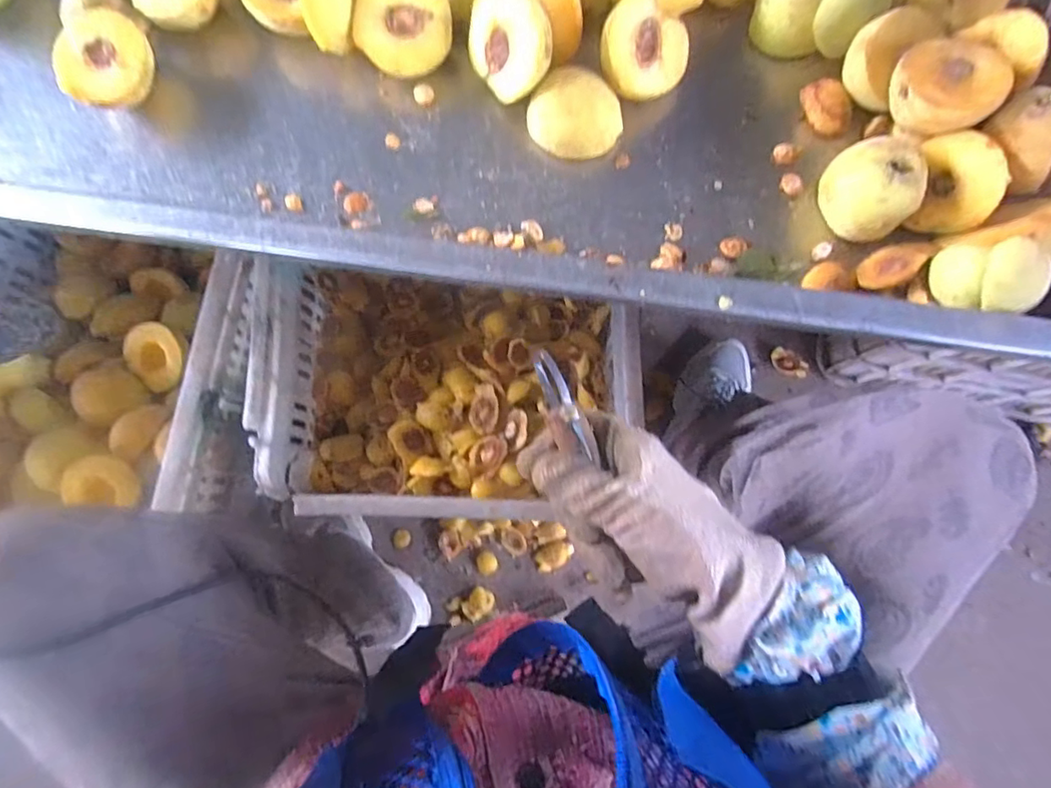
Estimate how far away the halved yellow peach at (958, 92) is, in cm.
37.1
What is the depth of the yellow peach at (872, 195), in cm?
38.7
